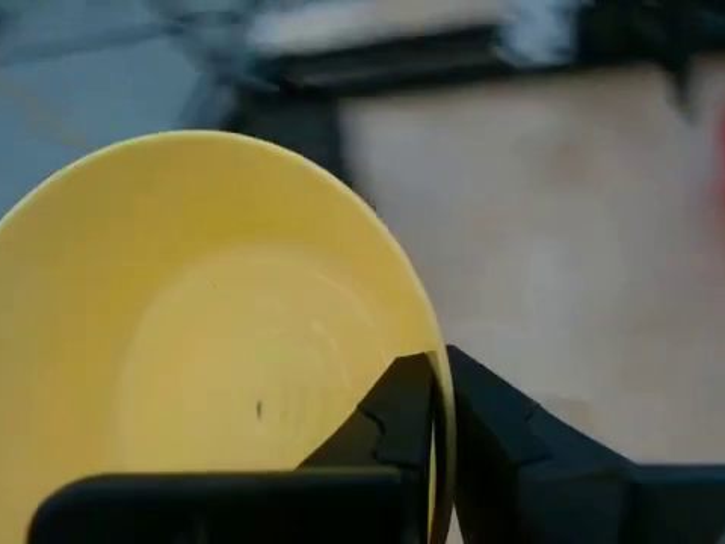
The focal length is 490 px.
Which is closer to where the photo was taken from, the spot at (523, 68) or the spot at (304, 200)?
Going with the spot at (304, 200).
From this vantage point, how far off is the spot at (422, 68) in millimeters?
About 447 millimetres.
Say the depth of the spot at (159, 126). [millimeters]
2065 millimetres.
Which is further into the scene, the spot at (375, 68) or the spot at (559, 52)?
Probably the spot at (375, 68).
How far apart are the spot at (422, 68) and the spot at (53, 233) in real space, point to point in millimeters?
It's about 389 millimetres.
